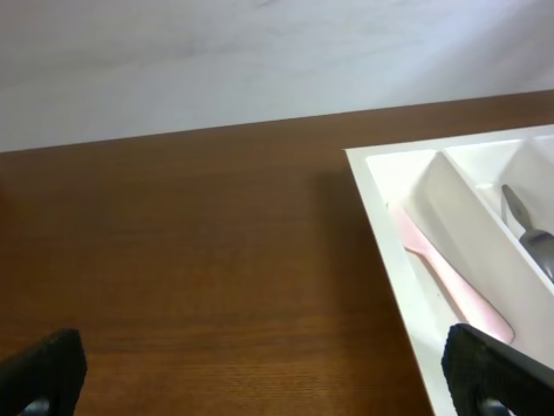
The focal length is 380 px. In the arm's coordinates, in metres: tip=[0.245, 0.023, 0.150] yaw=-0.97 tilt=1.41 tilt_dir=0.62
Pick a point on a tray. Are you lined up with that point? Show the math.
Tray: pixel (389, 223)
Spot straight below the gripper: below the picture
Error right in the picture ≈ 0.086 m
Error up in the picture ≈ 0.189 m
Picture right, in the arm's axes = (cos(yaw), sin(yaw)) = (cos(-0.97), sin(-0.97)) = (0.565, -0.825)
Picture up, in the arm's axes = (-sin(yaw), cos(yaw)) = (0.825, 0.565)
Move = error right × picture right + error up × picture up = 0.086 × (0.565, -0.825) + 0.189 × (0.825, 0.565) = (0.205, 0.036) m
Target = tip + move = (0.245, 0.023) + (0.205, 0.036) = (0.450, 0.059) m
Distance to move = √(0.205² + 0.036²) = 0.208 m
Lined up (within 0.02 m)? 0.208 ≥ 0.02, so no
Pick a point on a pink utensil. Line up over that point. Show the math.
Pink utensil: pixel (453, 281)
Spot straight below the gripper: below the picture
Error right in the picture ≈ 0.131 m
Error up in the picture ≈ 0.156 m
Picture right, in the arm's axes = (cos(yaw), sin(yaw)) = (cos(-0.97), sin(-0.97)) = (0.565, -0.825)
Picture up, in the arm's axes = (-sin(yaw), cos(yaw)) = (0.825, 0.565)
Move = error right × picture right + error up × picture up = 0.131 × (0.565, -0.825) + 0.156 × (0.825, 0.565) = (0.203, -0.020) m
Target = tip + move = (0.245, 0.023) + (0.203, -0.020) = (0.448, 0.003) m
Distance to move = √(0.203² + (-0.020)²) = 0.204 m
Lined up before moving (within 0.02 m)? 0.204 ≥ 0.02, so no
